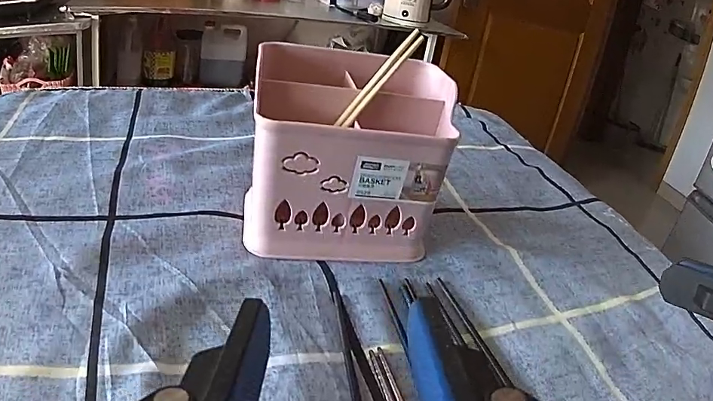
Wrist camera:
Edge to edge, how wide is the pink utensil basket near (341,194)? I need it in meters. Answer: Width-wise, the pink utensil basket near (341,194) comes in at 0.137 m.
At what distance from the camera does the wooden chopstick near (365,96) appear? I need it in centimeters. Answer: The distance from the camera to the wooden chopstick near (365,96) is 33.2 cm.
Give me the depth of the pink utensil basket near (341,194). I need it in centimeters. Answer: Looking through the camera, the pink utensil basket near (341,194) is about 33.0 cm away.
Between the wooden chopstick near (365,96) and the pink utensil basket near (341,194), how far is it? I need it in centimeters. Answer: The pink utensil basket near (341,194) and the wooden chopstick near (365,96) sit about 7.4 cm from each other.
